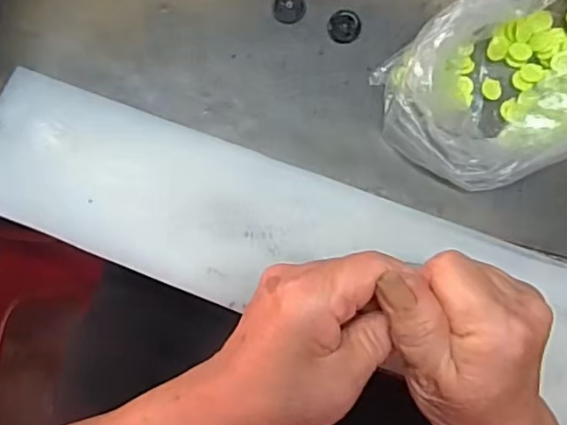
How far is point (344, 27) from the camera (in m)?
0.367
